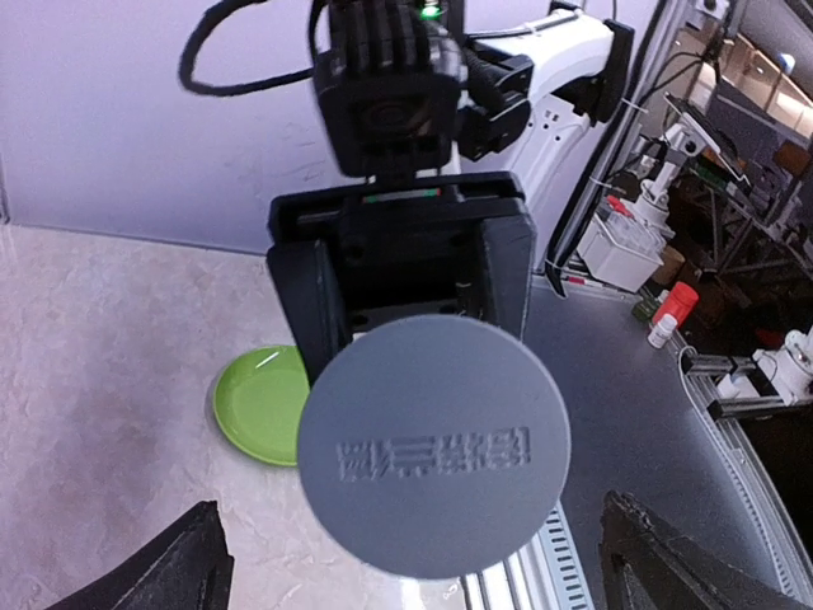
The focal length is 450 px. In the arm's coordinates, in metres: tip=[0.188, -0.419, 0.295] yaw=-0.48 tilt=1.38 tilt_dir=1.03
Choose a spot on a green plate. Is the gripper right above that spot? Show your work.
Green plate: at (261, 393)
Spot straight below the gripper: (413, 527)
Offset right in the picture: about -0.086 m
Offset up in the picture: about 0.254 m
Picture right, in the arm's axes = (cos(yaw), sin(yaw)) = (cos(-0.48), sin(-0.48)) = (0.887, -0.462)
Picture up, in the arm's axes = (-sin(yaw), cos(yaw)) = (0.462, 0.887)
Move = offset right * picture right + offset up * picture up = -0.086 * (0.887, -0.462) + 0.254 * (0.462, 0.887) = (0.041, 0.265) m
Goal = tip + move = (0.188, -0.419) + (0.041, 0.265) = (0.229, -0.154) m
Distance to move = sqrt(0.041^2 + 0.265^2) = 0.268 m
Lined up (within 0.02 m)? 0.268 >= 0.02, so no
